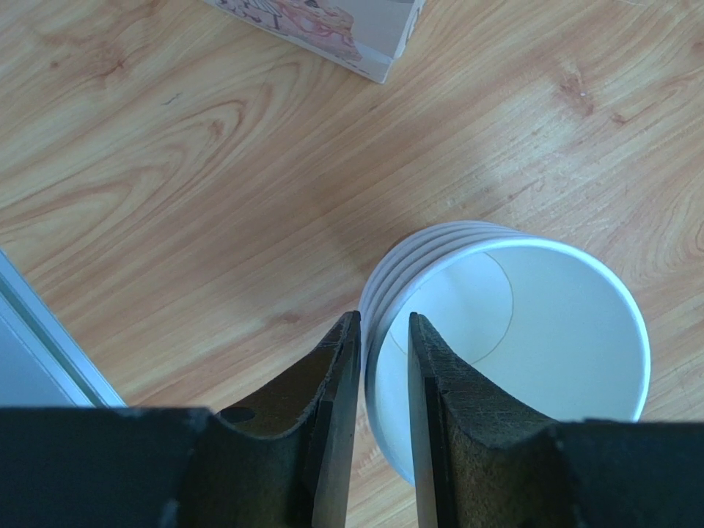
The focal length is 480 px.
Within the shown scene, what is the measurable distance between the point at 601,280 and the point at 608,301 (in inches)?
0.46

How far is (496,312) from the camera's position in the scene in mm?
222

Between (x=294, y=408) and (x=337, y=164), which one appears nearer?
(x=294, y=408)

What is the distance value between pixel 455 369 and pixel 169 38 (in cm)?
24.5

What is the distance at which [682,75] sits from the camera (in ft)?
0.857

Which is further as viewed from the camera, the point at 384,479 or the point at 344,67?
the point at 384,479

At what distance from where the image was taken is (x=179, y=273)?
11.14 inches

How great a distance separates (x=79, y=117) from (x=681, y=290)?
369 mm

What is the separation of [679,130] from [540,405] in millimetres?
204

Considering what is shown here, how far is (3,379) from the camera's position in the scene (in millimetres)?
305

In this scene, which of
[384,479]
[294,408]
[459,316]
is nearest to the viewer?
[294,408]

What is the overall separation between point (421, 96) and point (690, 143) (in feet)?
0.540

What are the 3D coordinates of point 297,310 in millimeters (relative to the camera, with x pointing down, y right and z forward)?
(28, -32, 287)

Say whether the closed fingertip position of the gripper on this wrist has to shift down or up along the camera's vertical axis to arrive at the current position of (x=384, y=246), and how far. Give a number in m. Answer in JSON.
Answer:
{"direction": "up", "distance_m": 0.031}

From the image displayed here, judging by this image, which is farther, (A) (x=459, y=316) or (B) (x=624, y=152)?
(B) (x=624, y=152)

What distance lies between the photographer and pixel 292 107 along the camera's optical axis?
10.45 inches

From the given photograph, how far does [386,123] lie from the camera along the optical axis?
10.52 inches

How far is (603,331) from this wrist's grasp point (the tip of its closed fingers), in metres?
0.077

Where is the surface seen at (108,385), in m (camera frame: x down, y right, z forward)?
(0.075, -0.149, 0.301)

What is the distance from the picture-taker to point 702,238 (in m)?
0.280

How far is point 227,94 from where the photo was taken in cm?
26.4

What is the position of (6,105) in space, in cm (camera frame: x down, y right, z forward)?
(-8.4, -18.3, 26.5)

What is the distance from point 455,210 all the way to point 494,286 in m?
0.068

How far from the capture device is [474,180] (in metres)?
0.273

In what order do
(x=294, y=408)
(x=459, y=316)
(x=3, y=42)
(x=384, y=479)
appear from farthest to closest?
1. (x=384, y=479)
2. (x=3, y=42)
3. (x=459, y=316)
4. (x=294, y=408)

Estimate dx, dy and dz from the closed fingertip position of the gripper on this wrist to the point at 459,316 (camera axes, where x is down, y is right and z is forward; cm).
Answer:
(0.5, 4.2, 7.9)

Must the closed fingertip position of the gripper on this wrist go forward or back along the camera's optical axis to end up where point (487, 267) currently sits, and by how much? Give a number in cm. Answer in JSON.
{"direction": "forward", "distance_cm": 7.7}
